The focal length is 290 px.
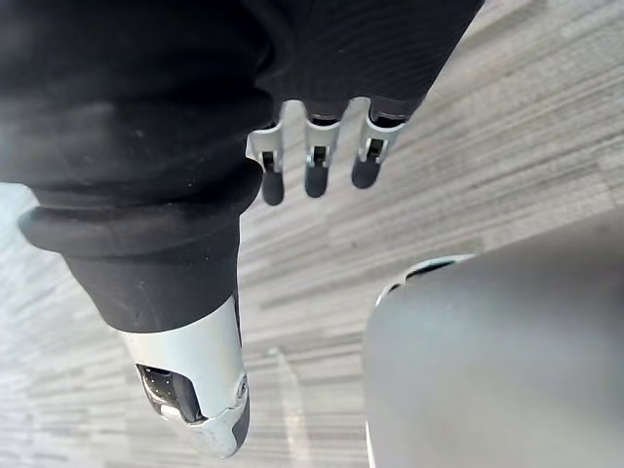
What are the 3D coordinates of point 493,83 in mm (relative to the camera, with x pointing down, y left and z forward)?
(-273, -321, 497)

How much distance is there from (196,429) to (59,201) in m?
0.072

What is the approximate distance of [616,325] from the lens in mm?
144

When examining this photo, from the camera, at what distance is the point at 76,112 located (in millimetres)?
39

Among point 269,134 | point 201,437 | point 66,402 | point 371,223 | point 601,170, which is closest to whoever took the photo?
point 201,437

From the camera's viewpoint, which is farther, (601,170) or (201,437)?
(601,170)

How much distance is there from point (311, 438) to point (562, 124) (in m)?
0.698

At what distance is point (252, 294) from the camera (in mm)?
728

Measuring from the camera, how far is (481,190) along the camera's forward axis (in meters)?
0.485

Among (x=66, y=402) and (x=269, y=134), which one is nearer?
(x=269, y=134)

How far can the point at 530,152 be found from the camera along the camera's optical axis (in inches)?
17.90

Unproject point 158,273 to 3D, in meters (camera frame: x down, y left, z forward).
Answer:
(0.006, 0.030, 0.060)

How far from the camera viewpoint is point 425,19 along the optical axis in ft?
0.240

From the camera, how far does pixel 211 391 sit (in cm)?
7.5

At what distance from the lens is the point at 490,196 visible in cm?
47.6

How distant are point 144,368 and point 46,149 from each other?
5.0 cm

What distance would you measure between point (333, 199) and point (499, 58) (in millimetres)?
372

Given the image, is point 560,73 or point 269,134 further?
point 560,73

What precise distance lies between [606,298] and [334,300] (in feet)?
1.543

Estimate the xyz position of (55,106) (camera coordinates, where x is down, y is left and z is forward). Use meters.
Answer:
(-0.018, 0.033, 0.038)

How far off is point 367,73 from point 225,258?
0.228 ft

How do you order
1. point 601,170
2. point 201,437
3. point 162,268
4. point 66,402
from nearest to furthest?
point 162,268 < point 201,437 < point 601,170 < point 66,402

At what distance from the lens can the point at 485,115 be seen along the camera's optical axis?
0.497 m
